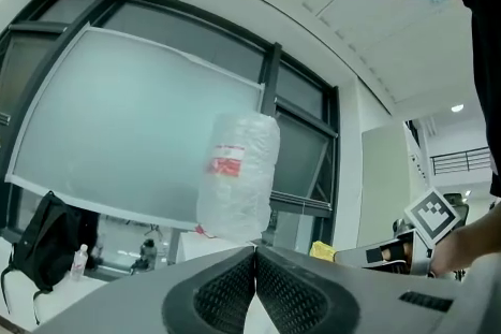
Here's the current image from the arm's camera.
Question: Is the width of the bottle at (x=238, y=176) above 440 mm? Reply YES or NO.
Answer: NO.

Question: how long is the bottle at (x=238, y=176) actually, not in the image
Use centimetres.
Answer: 48

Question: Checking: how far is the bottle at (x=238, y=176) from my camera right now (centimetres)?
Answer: 52

